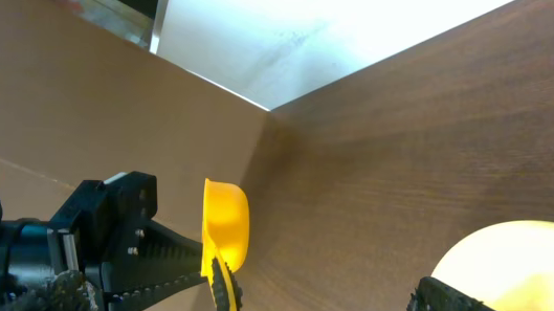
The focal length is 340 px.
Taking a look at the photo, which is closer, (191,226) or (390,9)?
(390,9)

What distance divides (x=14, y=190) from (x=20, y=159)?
0.073 m

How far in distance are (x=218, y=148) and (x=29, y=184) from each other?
46.9cm

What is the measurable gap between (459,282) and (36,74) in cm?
93.6

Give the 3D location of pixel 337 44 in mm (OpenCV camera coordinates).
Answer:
(103, -190, 596)

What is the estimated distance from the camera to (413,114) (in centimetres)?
46.5

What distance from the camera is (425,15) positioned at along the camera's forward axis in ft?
1.540

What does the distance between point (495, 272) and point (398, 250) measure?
0.503 feet

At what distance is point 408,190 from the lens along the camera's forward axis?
0.412 meters

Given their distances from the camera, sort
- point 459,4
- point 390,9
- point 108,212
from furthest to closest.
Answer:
point 390,9 → point 459,4 → point 108,212

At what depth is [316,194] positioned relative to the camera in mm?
589

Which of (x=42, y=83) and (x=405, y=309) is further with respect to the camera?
(x=42, y=83)

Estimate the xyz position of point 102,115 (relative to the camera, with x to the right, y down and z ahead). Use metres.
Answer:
(-0.443, -0.101, 0.833)

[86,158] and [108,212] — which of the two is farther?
[86,158]

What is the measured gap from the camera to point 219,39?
0.715 m

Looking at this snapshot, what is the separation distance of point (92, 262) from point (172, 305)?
0.762 meters

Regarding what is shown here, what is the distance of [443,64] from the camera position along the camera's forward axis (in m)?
0.455

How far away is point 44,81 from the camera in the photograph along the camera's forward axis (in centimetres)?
78.9

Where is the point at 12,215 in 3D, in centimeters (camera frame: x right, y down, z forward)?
(-62.1, 13.9, 74.5)

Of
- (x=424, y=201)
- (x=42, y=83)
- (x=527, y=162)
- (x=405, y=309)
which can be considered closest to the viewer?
(x=527, y=162)

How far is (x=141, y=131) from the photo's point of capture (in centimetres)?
86.9

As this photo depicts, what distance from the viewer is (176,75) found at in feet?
2.993

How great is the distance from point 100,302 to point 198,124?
0.758 m
